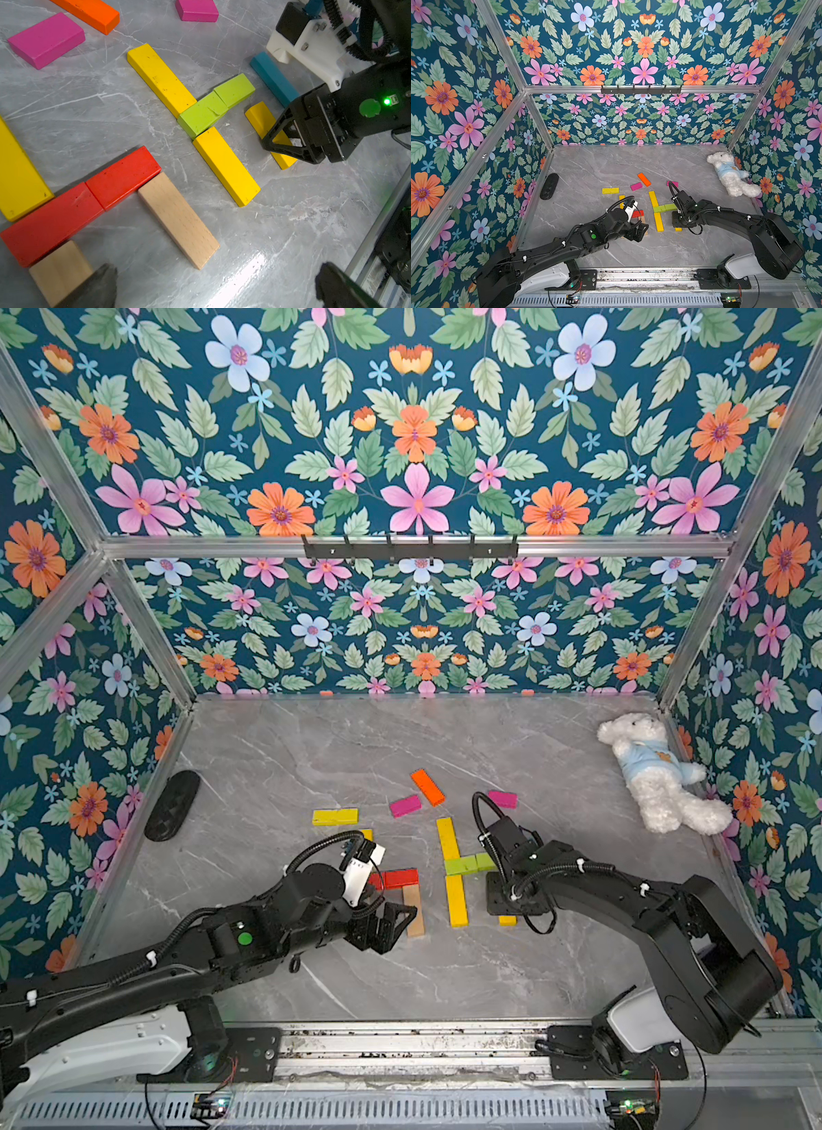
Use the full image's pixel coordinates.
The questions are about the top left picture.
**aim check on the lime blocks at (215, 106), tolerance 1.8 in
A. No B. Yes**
B.

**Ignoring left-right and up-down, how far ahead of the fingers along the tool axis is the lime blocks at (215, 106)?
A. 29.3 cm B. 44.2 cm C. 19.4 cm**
C.

